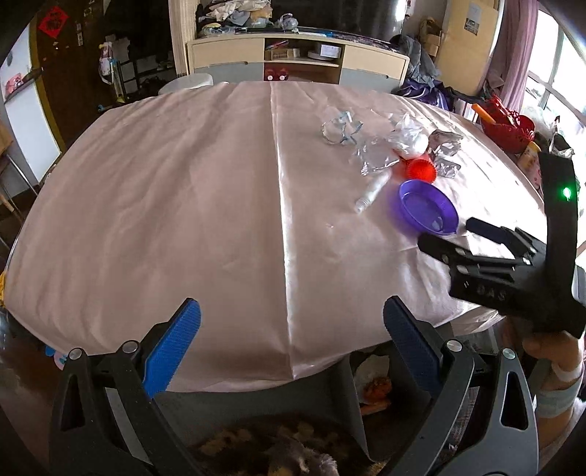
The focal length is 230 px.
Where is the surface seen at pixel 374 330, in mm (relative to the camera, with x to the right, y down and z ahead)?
(56, 66, 139)

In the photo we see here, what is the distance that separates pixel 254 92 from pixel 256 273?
0.363 m

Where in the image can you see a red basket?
(508, 126)

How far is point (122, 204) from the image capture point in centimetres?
18.4

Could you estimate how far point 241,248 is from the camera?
6.57 inches

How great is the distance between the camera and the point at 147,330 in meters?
0.122

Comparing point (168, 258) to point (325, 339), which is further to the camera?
point (168, 258)

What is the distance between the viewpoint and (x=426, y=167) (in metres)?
0.216

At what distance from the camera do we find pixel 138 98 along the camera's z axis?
4.043 feet

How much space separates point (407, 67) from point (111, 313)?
1891 millimetres

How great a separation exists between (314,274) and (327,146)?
0.172 meters

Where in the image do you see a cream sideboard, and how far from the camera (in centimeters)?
(300, 62), 116.5 centimeters

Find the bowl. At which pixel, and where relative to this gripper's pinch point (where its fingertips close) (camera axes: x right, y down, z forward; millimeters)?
(426, 206), offset (146, -67, 85)

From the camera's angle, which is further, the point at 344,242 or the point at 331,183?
the point at 331,183

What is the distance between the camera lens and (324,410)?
36.3cm

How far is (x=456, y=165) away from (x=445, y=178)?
26 mm

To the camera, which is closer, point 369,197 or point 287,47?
point 369,197

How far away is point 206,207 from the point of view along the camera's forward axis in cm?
18.8

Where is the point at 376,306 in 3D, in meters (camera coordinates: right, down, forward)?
(0.059, 0.051, 0.148)

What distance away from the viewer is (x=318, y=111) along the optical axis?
1.066 feet
